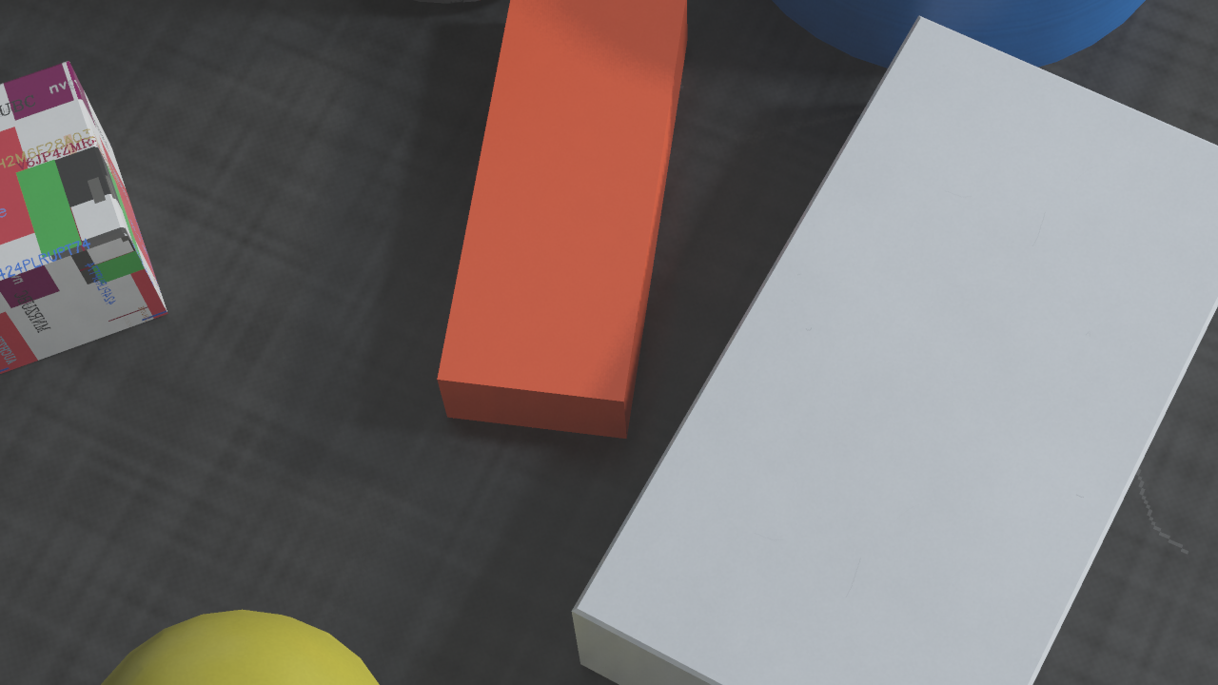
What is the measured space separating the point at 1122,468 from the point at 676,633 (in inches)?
3.66

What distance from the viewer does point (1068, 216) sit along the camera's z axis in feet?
1.470

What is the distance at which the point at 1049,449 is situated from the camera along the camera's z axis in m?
0.427

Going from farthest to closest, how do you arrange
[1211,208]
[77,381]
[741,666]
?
[77,381] → [1211,208] → [741,666]

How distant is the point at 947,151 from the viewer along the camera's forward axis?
455 millimetres

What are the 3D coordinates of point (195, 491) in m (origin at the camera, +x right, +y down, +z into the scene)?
(-0.089, 0.032, 0.470)

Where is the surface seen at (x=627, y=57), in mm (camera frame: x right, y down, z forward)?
(4, -64, 488)

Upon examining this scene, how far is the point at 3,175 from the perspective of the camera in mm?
459

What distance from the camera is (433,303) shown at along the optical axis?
487 mm

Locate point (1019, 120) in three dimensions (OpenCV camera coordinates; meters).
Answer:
(0.086, -0.047, 0.458)

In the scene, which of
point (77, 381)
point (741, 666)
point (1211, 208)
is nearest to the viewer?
point (741, 666)

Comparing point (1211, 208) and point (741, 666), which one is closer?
point (741, 666)

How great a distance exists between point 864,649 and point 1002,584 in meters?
0.030

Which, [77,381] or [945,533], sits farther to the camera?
[77,381]

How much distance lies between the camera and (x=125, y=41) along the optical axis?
0.519 metres

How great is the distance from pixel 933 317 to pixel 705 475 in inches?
2.26

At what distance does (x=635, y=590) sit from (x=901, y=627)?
51mm

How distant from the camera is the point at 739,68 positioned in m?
0.509

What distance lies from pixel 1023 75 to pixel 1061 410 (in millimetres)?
77

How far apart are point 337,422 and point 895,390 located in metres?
0.124

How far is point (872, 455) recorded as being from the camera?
42.8 centimetres

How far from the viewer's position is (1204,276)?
441 mm
